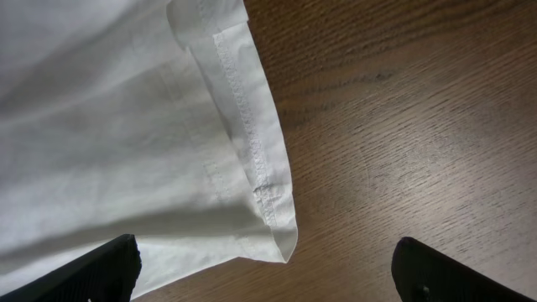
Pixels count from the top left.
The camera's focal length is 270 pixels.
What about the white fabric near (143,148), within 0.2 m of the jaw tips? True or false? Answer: true
